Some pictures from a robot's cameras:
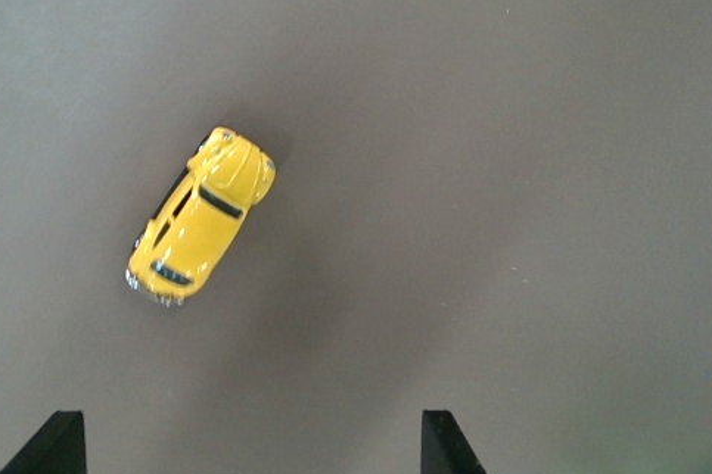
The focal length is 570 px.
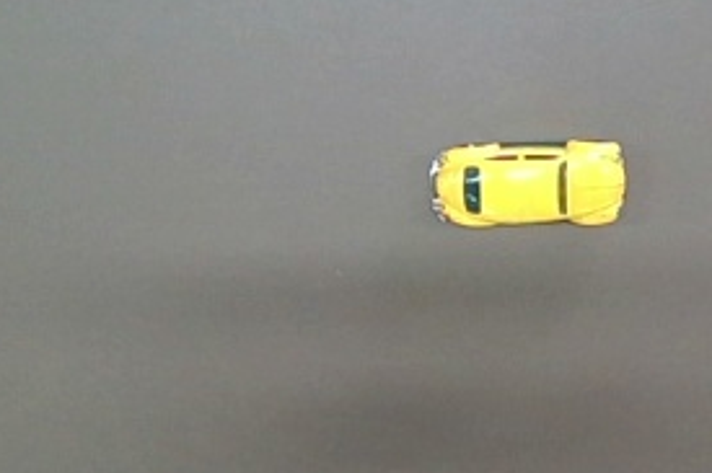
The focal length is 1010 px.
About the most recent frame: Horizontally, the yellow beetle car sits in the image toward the right.
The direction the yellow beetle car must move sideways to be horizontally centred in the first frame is right.
